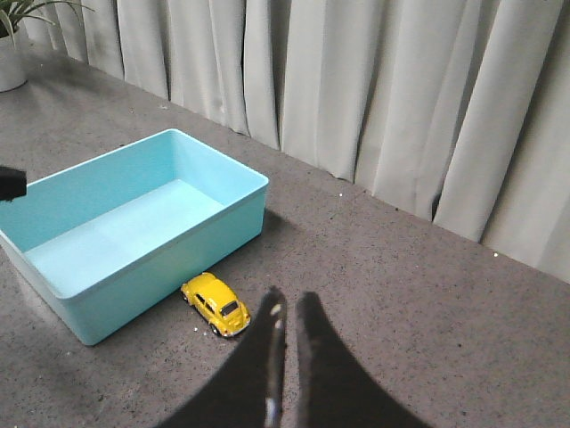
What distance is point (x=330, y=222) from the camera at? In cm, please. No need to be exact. Approx. 73 centimeters
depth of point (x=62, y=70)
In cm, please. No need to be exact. Approx. 122 centimeters
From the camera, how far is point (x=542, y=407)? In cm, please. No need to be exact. Approx. 49 centimeters
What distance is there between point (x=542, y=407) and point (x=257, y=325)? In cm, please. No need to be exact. Approx. 53 centimeters
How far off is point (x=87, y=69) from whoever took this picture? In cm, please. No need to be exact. Approx. 124 centimeters
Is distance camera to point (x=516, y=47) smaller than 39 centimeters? No
